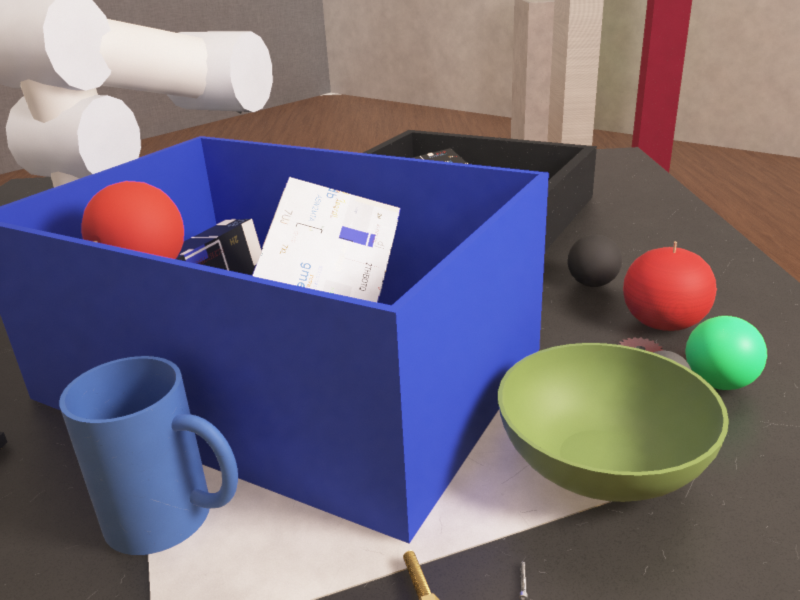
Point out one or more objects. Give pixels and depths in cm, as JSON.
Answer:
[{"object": "mug", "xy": [143, 453], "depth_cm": 41.7}, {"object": "bolt", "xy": [417, 576], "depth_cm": 41.3}]

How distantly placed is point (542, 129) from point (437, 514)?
291.9 centimetres

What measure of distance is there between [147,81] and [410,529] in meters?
0.654

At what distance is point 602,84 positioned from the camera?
11.765 ft

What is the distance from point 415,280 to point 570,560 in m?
0.316

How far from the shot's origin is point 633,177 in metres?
1.080

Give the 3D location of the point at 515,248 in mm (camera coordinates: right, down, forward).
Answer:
(88, -39, 528)

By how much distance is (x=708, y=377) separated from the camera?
561 millimetres

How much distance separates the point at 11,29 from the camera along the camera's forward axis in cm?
73.0

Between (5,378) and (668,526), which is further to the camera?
(5,378)

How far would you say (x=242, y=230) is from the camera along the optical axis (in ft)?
2.246

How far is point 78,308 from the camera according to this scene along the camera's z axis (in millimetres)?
515

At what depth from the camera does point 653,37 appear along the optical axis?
8.411ft

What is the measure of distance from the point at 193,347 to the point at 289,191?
167 millimetres

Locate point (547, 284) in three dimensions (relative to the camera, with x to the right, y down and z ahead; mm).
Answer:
(163, -17, 768)

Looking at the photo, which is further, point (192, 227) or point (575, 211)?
point (575, 211)

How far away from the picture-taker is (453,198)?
2.017ft

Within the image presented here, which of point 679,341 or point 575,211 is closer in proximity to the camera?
point 679,341
